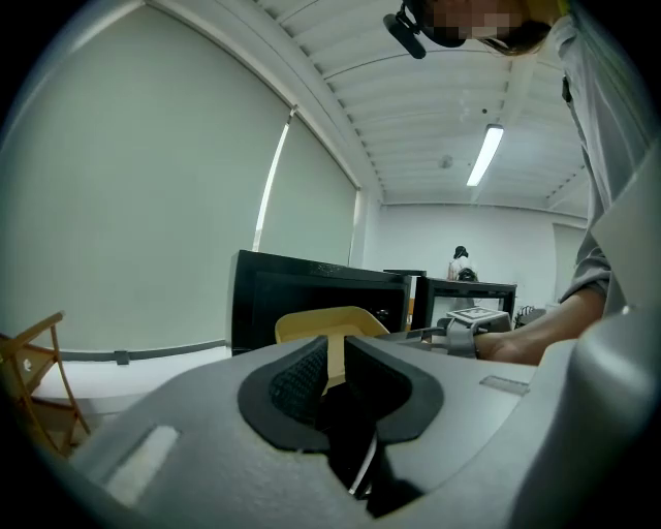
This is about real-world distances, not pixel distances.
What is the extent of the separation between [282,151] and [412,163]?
6.835 ft

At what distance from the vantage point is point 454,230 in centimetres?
258.6

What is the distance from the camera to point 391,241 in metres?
3.151

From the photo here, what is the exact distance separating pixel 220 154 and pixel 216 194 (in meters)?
0.271

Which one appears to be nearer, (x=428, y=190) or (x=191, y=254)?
(x=191, y=254)

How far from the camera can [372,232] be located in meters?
2.879

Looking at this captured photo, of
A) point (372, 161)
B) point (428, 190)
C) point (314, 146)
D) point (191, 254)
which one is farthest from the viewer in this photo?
point (428, 190)

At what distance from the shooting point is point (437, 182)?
239.7cm

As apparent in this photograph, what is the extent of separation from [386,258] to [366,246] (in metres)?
0.783

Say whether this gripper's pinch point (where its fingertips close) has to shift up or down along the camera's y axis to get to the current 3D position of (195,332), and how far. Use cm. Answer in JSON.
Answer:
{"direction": "down", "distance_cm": 38.6}

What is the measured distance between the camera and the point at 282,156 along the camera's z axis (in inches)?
46.41

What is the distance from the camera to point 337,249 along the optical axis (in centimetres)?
219.9

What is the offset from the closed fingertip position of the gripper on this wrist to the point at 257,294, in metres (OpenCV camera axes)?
(-0.088, -0.017, 0.048)

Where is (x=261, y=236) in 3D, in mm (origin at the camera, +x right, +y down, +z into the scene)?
(-538, -197, 1129)

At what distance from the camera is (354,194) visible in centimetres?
257.7

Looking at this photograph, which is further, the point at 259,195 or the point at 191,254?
the point at 259,195

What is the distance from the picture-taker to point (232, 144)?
0.796 meters

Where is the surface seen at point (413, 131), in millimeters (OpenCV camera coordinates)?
(1048, -1671, 1519)

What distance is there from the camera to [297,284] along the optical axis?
19.3cm

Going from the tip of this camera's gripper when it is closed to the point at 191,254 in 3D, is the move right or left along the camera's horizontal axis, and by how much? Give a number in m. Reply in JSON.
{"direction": "left", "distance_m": 0.804}

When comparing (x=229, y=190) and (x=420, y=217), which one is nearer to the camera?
(x=229, y=190)

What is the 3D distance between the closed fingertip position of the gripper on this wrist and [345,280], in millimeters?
131

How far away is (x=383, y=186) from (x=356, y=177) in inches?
37.04

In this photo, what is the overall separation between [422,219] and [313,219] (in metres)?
2.463

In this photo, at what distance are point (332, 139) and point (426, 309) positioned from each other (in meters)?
2.081

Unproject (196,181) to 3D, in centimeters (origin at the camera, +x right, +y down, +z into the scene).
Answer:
(-77.3, -46.0, 66.6)

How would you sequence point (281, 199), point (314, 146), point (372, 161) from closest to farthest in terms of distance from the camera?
point (281, 199) → point (314, 146) → point (372, 161)
